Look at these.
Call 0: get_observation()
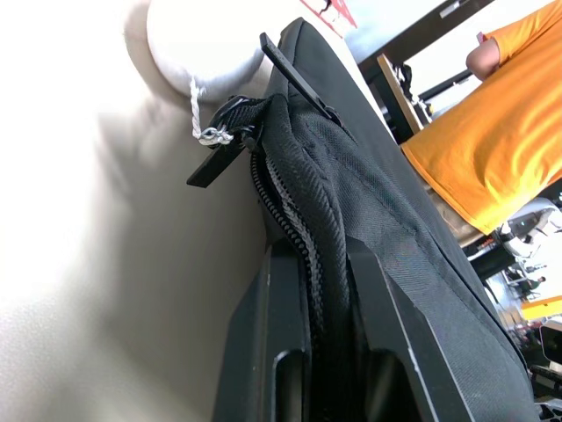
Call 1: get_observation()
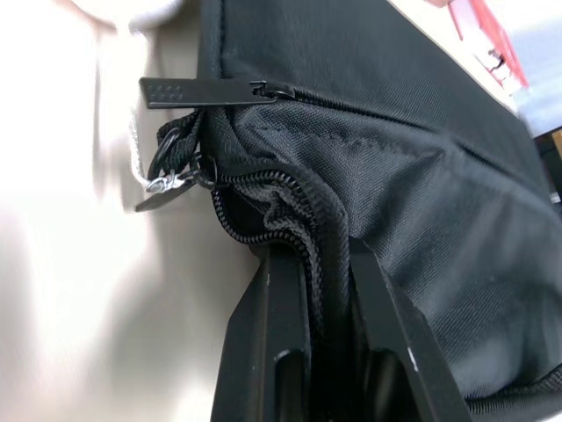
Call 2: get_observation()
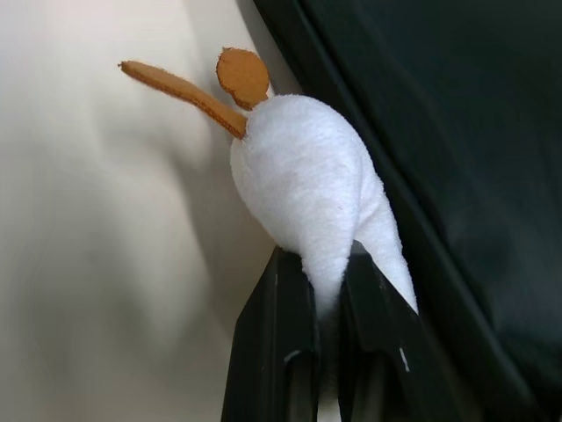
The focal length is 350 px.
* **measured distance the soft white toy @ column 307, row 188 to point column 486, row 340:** 63 mm
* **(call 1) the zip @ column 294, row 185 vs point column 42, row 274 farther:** point column 42, row 274
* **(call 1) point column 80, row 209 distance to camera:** 105 mm
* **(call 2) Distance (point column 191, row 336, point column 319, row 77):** 95 mm
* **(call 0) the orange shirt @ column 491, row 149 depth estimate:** 866 mm
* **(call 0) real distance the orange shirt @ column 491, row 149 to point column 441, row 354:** 964 mm
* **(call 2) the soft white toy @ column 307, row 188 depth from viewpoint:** 75 mm
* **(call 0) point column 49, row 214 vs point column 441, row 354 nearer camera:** point column 441, row 354
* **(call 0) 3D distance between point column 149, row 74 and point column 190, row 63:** 20 mm
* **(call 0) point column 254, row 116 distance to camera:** 103 mm
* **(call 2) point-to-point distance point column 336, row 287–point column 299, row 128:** 36 mm
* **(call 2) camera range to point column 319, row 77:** 123 mm
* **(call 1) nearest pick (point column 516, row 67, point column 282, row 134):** point column 282, row 134
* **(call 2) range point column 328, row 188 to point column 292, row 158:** 11 mm
